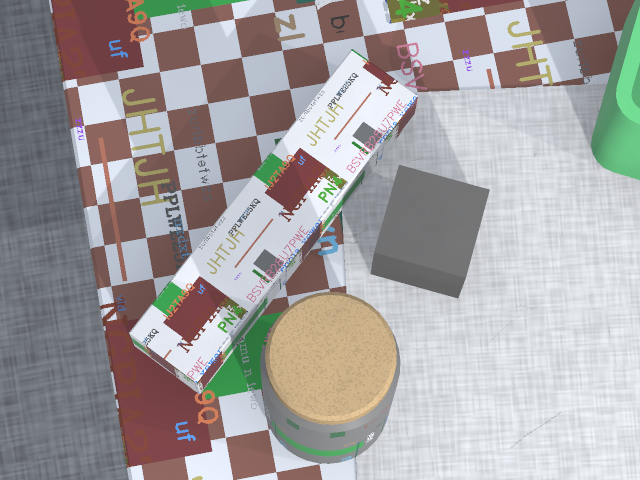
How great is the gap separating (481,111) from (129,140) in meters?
0.193

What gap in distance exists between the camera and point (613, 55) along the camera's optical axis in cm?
108.1

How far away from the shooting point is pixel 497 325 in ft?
3.415

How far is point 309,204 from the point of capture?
1.019 metres

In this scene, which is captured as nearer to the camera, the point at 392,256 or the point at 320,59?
the point at 392,256

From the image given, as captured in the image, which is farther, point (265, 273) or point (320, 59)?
point (320, 59)

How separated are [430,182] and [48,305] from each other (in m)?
0.981

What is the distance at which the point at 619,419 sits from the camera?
40.52 inches

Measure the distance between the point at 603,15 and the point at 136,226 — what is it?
0.285 metres

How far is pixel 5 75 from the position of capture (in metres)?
1.989

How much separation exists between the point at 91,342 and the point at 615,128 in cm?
100.4

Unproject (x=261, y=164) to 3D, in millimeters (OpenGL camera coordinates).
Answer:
(-31, 40, -1024)

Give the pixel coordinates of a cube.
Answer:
(429, 231)

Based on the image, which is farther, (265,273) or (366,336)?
(265,273)

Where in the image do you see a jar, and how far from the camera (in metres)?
(329, 376), 0.898 metres

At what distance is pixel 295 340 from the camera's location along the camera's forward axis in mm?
902

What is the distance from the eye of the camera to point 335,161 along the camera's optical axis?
1.025 metres

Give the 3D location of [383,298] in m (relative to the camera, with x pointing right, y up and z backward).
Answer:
(0.034, -0.031, -1.044)

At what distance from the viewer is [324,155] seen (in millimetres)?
1025
